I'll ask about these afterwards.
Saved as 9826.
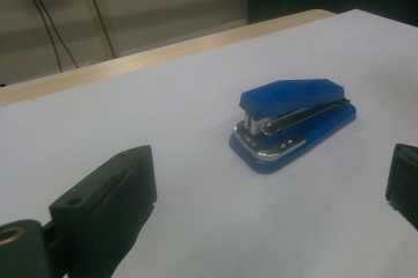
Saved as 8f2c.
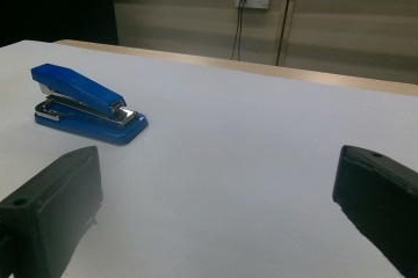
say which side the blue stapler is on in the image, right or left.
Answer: left
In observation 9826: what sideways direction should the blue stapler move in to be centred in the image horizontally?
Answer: left
